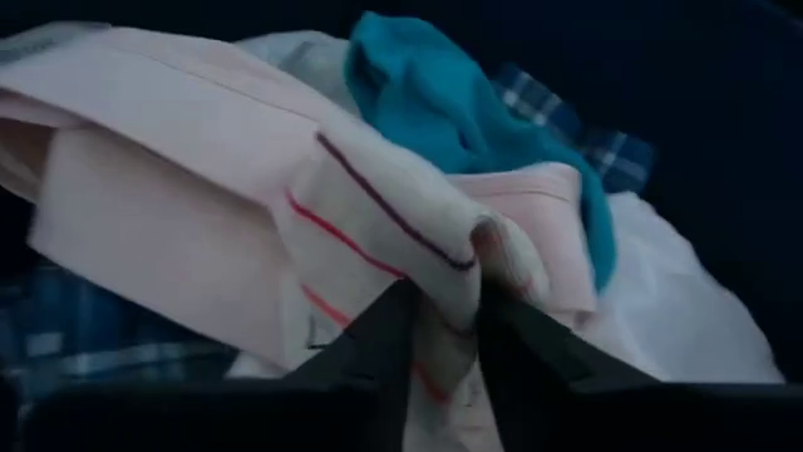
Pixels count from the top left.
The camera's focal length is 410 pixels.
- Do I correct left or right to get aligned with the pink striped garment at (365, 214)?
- left
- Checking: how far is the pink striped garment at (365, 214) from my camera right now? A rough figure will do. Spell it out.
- ten centimetres
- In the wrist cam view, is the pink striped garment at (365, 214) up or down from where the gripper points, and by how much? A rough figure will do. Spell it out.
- two centimetres up
